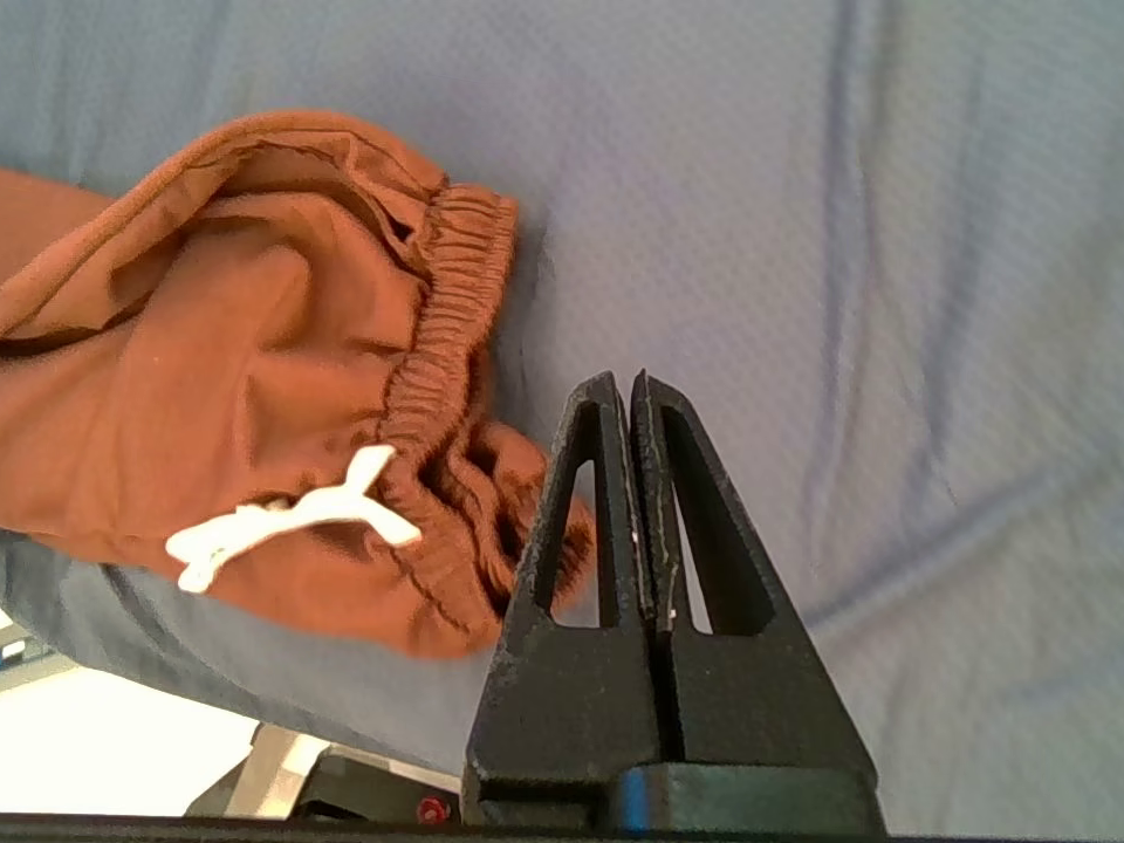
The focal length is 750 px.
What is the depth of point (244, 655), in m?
0.389
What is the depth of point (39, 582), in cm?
45.8
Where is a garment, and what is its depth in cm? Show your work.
Position in the image: (105, 367)
Edges: (120, 562), (261, 114)
Apparent span = sqrt((261 - 120)^2 + (562 - 114)^2) = 470 px
Real span: about 23.8 cm
Depth = focal length * real span / apparent span = 750 * 23.8 / 470 = 38.0 cm
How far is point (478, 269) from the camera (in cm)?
33.8
